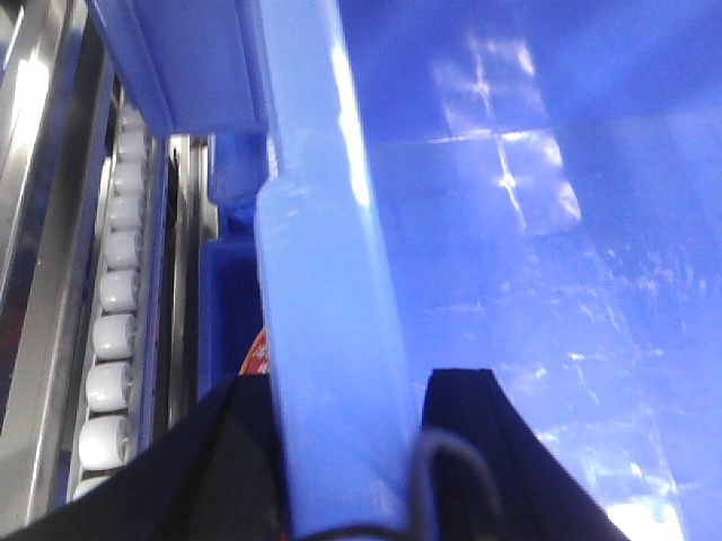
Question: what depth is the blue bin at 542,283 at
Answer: 28.1 cm

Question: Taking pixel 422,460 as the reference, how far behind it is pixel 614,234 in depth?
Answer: 21.0 cm

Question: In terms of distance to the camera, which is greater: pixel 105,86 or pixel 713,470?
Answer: Pixel 105,86

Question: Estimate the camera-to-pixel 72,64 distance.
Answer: 56.0 cm

